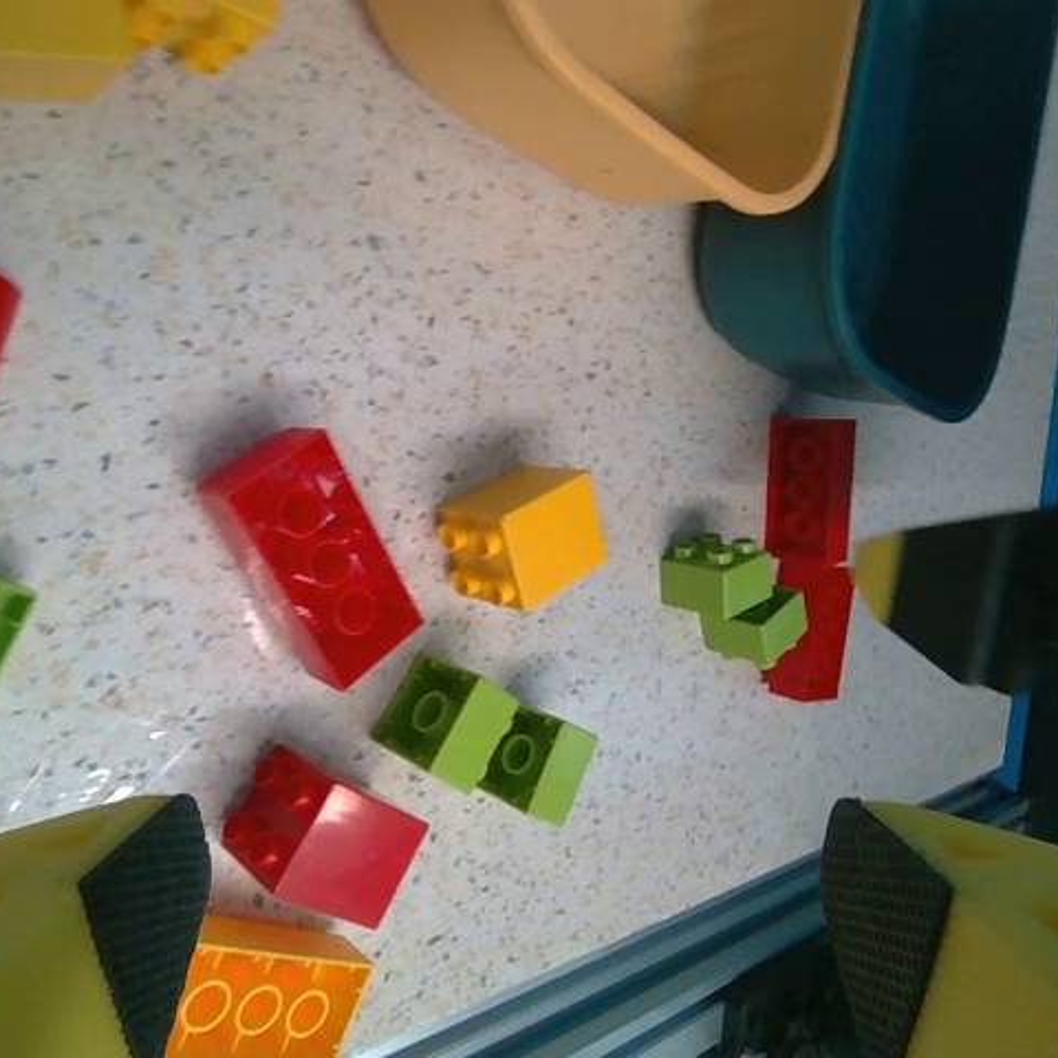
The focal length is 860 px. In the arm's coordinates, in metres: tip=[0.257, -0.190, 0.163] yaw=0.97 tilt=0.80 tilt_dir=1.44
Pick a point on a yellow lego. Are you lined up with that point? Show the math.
Yellow lego: at (525, 534)
Where the gripper would land if lowered vertically: (88, 606)
Error right in the picture ≈ 0.113 m
Error up in the picture ≈ 0.010 m
Picture right, in the arm's axes = (cos(yaw), sin(yaw)) = (cos(0.97), sin(0.97)) = (0.565, 0.825)
Picture up, in the arm's axes = (-sin(yaw), cos(yaw)) = (-0.825, 0.565)
Move = error right × picture right + error up × picture up = 0.113 × (0.565, 0.825) + 0.010 × (-0.825, 0.565) = (0.056, 0.099) m
Goal = tip + move = (0.257, -0.190) + (0.056, 0.099) = (0.313, -0.091) m
Length of the move = √(0.056² + 0.099²) = 0.114 m
Lined up (within 0.02 m)? 0.114 ≥ 0.02, so no
